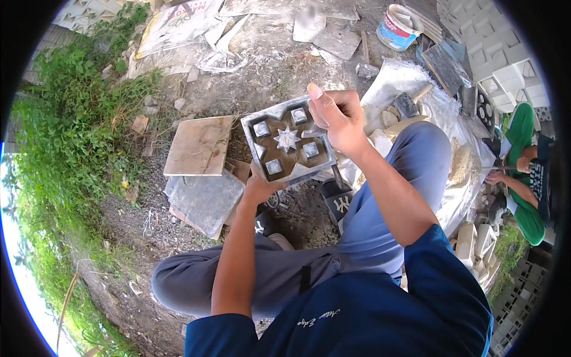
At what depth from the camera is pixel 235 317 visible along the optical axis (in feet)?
0.77

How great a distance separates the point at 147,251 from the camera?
0.71 meters

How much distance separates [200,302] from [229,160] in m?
0.49

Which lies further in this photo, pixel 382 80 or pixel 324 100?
pixel 382 80

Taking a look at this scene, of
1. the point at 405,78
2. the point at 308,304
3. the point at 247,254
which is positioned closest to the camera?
the point at 308,304

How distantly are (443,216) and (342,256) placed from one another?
670 millimetres

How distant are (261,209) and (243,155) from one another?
211 mm

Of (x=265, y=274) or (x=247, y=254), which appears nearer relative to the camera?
(x=247, y=254)

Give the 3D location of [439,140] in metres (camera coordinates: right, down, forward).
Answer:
(0.291, -0.081, 0.237)

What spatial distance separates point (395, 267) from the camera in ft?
1.22

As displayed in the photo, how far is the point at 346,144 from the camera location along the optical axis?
0.749ft

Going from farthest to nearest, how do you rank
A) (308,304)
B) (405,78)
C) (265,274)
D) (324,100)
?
(405,78), (265,274), (308,304), (324,100)

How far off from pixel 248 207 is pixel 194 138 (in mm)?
390

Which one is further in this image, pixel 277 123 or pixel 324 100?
pixel 277 123

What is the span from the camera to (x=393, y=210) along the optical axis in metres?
0.26

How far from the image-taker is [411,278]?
0.21 meters

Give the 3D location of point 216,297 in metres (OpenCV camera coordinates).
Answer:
(-0.119, 0.207, 0.274)

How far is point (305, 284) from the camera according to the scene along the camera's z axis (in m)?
0.40

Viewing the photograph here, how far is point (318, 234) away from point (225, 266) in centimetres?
44.0

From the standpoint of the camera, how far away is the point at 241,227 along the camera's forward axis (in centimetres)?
38.3

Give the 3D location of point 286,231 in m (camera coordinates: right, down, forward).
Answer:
(0.017, 0.178, 0.681)

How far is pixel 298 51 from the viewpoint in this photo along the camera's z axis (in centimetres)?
58.4

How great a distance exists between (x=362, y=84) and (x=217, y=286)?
2.653 feet
